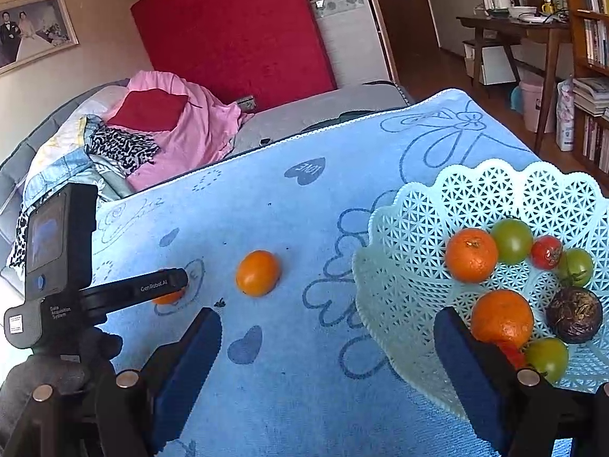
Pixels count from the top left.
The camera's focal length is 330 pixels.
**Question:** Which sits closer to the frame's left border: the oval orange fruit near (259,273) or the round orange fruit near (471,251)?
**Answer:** the oval orange fruit

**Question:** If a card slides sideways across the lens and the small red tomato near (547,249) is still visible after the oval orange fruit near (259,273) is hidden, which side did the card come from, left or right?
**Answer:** left

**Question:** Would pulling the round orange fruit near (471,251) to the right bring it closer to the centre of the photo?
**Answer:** no

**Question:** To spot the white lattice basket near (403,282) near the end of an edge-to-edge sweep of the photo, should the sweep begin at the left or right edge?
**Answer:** left

